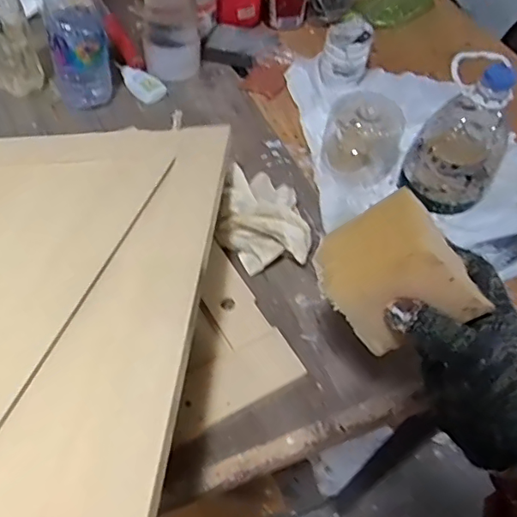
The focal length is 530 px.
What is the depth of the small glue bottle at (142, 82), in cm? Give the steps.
Endpoints: (117, 65), (163, 97)
Actual span ≈ 7.8 cm
Span in pixels = √((163 - 117)² + (97 - 65)²) = 56 px
Depth = focal length · actual span / span in pixels = 530 · 7.8 / 56 = 73.8 cm
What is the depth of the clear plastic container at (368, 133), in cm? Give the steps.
Endpoints: (365, 91), (365, 187)
Actual span ≈ 11.7 cm
Span in pixels = 187 - 91 = 96 px
Depth = focal length · actual span / span in pixels = 530 · 11.7 / 96 = 64.6 cm
